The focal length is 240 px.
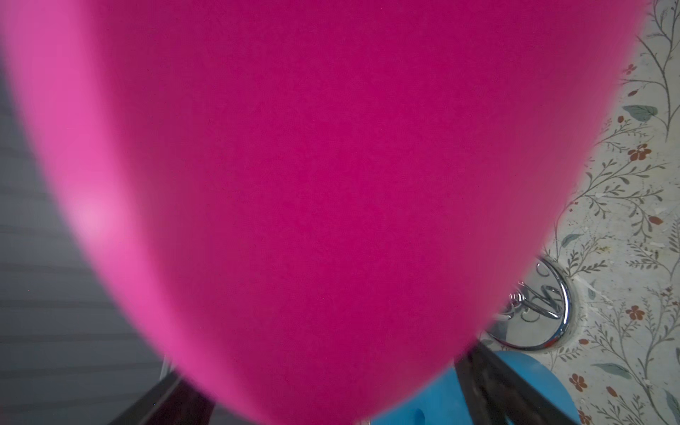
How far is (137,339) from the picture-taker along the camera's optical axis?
46.9 centimetres

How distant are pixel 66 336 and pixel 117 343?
0.241 feet

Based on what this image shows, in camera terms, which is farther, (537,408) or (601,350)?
(601,350)

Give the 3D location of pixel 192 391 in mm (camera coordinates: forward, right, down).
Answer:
(75, -46, 53)

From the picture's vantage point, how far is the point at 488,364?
0.077m

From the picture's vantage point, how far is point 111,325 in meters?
0.447

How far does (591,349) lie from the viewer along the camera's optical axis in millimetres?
296

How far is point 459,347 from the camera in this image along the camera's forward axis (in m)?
0.084

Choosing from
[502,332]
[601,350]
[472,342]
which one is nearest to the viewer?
[472,342]

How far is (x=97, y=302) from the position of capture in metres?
0.436

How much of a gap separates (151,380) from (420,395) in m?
0.593

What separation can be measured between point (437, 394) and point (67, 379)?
64.1 cm

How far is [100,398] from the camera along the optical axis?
0.449m

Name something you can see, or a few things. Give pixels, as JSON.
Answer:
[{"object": "bowl", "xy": [331, 183]}]

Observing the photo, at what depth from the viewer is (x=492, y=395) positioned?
7.5 cm

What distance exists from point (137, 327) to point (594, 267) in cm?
75.8

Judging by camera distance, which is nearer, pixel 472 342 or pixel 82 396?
pixel 472 342

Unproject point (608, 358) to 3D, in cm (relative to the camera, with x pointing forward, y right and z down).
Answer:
(28.4, 32.1, 16.3)
